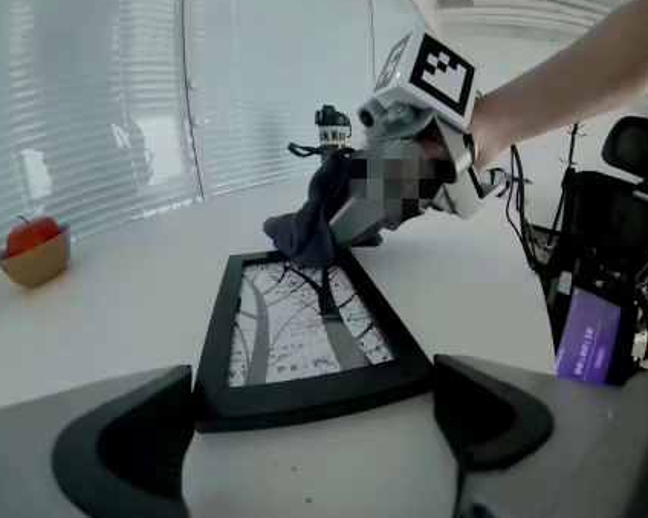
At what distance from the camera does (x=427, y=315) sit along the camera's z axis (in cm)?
15.9

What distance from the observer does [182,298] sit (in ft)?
0.59

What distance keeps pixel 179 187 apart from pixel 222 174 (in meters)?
0.13

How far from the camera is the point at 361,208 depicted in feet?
0.60

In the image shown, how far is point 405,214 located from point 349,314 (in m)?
0.14

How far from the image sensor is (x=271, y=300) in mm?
143

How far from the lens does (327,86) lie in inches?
32.84

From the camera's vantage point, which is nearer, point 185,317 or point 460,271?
point 185,317

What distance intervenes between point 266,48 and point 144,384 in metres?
0.88

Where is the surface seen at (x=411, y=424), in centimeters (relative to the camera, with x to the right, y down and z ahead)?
(4.1, 7.6, 9.1)

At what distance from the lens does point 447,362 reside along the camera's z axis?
0.286 ft

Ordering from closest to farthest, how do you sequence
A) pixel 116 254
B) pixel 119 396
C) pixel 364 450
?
pixel 119 396 → pixel 364 450 → pixel 116 254

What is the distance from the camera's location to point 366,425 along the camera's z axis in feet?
0.30

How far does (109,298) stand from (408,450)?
263mm

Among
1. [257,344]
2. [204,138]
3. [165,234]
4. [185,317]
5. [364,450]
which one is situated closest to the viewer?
[364,450]

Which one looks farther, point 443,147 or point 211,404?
point 443,147

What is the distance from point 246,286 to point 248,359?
5.3 cm

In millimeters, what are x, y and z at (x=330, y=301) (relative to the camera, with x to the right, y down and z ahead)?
(4, 27, 144)

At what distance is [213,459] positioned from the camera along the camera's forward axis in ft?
0.24

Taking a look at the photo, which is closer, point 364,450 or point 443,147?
point 364,450

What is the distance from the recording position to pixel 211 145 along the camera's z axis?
0.54 m

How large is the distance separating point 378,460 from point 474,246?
0.859ft

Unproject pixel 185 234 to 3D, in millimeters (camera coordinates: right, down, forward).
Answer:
(-216, -38, 323)
